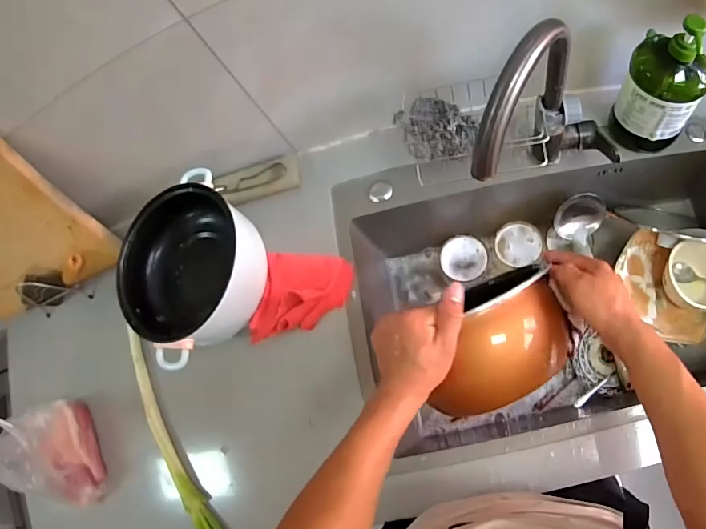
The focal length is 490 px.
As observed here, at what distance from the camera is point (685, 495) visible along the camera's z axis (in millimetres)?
330

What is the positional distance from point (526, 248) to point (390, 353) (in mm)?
426

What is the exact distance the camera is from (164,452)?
731mm

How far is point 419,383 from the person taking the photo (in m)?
0.460

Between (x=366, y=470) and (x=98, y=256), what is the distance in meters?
0.606

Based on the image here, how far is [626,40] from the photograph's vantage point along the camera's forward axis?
0.575 m

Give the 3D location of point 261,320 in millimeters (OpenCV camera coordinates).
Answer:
(-138, 79, 721)

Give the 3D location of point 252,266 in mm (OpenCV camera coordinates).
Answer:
(-142, 0, 687)

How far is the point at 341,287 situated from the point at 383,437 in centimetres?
29.9

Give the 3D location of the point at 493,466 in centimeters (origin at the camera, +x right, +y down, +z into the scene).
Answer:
(18.0, 26.9, 59.6)

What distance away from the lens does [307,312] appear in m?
0.702

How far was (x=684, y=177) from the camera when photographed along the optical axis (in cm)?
79.4

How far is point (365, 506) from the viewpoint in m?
0.404

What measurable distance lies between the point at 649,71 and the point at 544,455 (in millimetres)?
530

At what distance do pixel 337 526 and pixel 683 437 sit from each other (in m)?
0.314

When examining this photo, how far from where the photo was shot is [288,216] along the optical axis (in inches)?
31.11

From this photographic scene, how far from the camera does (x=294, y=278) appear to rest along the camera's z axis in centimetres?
73.6
